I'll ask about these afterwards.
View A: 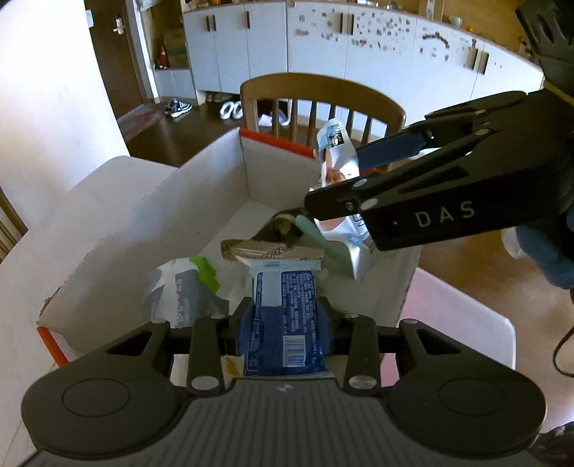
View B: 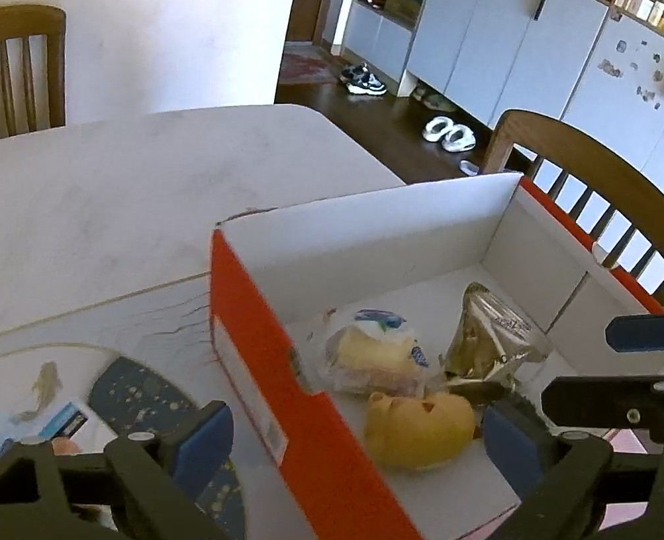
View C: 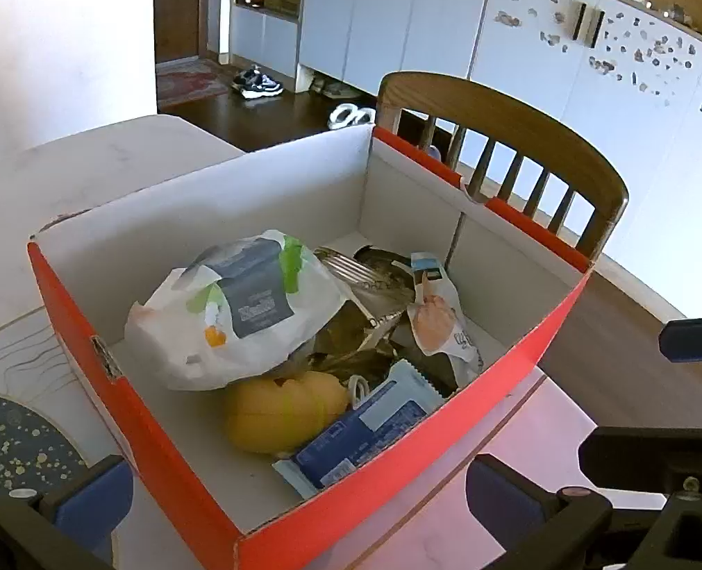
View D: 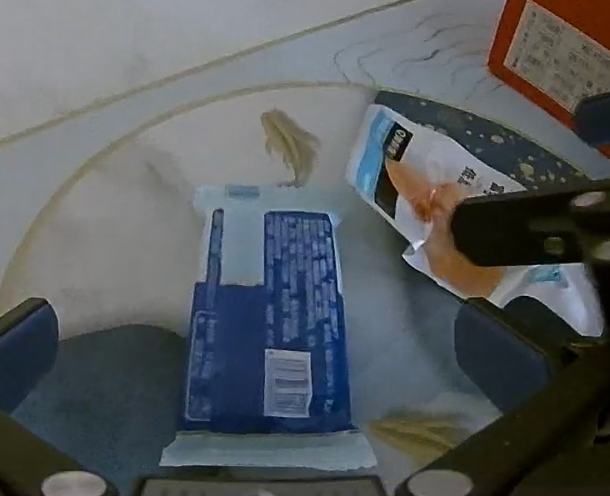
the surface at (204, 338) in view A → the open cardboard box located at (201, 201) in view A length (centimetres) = 21.1
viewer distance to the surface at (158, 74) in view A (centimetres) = 222.2
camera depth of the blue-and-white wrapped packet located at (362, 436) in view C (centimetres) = 27.7
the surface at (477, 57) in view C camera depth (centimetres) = 187.6
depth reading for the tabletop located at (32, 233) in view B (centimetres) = 39.4
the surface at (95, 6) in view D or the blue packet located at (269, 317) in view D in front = blue packet located at (269, 317) in view D
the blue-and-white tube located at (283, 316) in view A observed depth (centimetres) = 14.7
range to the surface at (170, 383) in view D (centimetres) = 16.8
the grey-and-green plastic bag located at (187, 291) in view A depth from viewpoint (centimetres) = 16.5
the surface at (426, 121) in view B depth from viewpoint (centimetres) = 257.1
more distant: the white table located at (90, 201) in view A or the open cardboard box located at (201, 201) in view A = white table
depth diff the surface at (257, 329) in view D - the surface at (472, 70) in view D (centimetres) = -13.3
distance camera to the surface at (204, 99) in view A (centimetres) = 232.3
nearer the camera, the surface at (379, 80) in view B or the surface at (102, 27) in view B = surface at (102, 27) in view B
